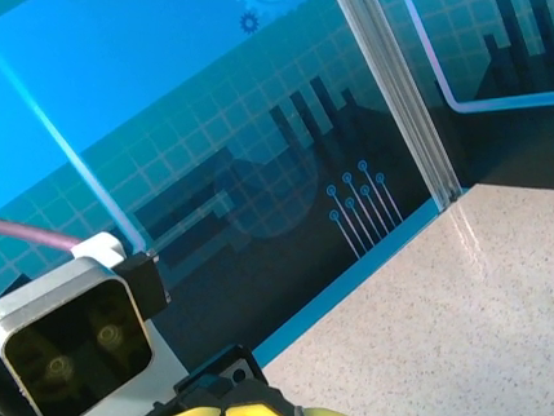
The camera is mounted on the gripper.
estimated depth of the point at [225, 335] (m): 0.810
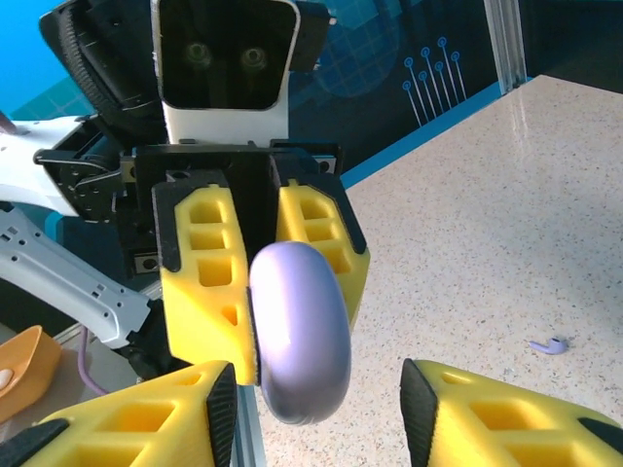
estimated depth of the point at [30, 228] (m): 0.417
